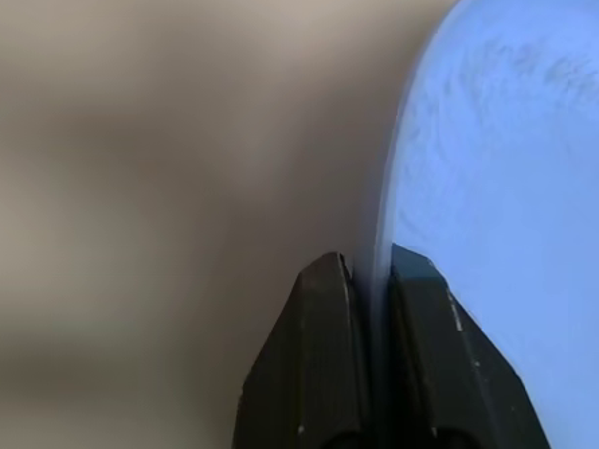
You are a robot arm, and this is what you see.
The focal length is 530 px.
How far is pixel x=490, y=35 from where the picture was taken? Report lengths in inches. 5.4 inches
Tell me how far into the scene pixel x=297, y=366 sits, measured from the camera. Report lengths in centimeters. 6.6 centimeters
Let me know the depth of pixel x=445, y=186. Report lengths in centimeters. 12.2 centimeters
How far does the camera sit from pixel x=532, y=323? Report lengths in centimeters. 12.8 centimeters
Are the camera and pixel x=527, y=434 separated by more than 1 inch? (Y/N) Y
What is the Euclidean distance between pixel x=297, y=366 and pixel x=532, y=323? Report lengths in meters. 0.085 meters
